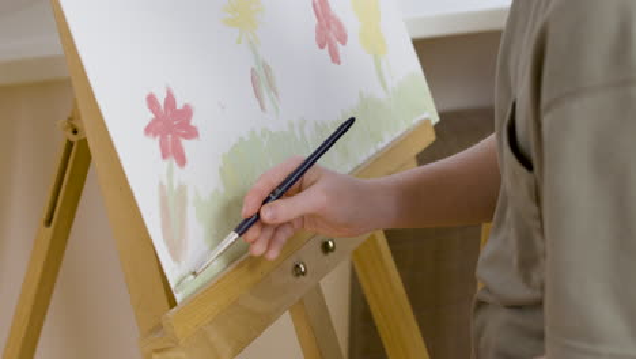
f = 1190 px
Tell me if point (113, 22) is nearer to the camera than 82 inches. yes
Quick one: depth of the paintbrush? roughly 36.8 inches
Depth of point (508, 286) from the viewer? roughly 33.0 inches
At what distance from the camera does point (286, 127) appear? roughly 40.7 inches
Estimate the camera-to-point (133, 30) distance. roughly 35.7 inches
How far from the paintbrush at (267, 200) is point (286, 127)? roughly 4.6 inches
